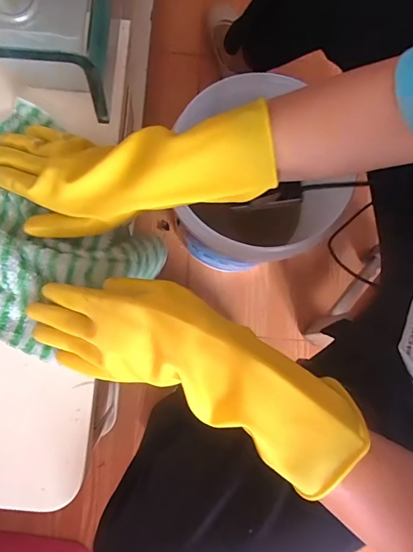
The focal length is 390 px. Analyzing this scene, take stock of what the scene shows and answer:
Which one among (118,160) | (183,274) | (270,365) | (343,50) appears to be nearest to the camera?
(270,365)

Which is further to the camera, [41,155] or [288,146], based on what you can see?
[41,155]

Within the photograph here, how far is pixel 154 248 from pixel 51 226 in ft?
0.39

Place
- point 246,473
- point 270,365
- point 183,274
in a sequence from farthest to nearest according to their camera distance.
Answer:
point 183,274 → point 246,473 → point 270,365

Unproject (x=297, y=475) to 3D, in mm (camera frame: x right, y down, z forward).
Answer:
(60, 134, 274)

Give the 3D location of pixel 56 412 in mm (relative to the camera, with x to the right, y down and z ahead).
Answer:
(-144, 130, 356)

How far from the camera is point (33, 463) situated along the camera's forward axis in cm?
34.4

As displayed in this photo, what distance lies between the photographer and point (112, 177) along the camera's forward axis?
322mm

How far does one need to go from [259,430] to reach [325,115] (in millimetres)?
231

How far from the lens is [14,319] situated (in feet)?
1.18

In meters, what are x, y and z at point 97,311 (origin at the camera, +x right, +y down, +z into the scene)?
(-0.087, 0.028, 0.299)

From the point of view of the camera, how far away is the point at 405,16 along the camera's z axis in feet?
1.63

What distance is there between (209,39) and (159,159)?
69.1 cm

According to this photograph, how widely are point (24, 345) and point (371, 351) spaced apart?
1.213ft

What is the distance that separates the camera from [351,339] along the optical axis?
46.9 cm

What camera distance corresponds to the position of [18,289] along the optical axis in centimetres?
34.4

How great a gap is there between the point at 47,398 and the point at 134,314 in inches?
5.85

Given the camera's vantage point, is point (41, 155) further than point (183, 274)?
No

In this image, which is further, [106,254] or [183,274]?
[183,274]

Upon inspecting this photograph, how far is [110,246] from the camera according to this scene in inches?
15.15

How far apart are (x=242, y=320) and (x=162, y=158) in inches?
19.71

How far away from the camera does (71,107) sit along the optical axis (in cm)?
42.1

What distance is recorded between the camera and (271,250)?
525 mm
